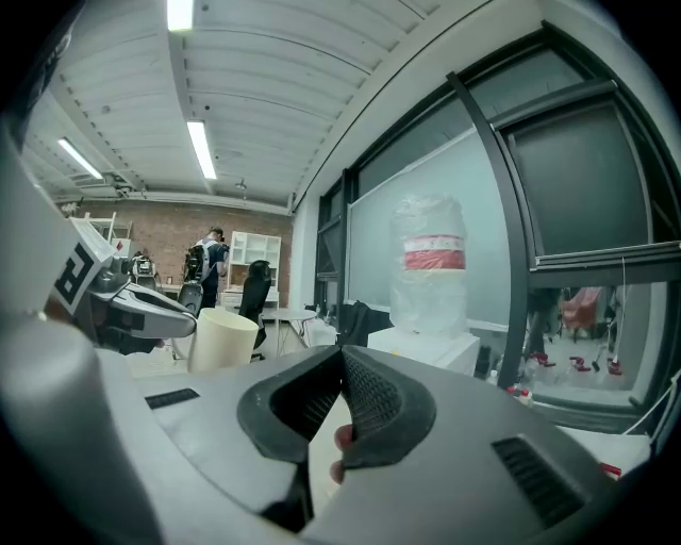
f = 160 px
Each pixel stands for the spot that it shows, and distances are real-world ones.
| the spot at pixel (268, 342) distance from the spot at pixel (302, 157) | 9ft |
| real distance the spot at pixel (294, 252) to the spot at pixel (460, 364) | 10ft |
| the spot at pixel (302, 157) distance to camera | 7ft |
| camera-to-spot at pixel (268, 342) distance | 7ft |
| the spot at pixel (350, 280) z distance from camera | 6ft |
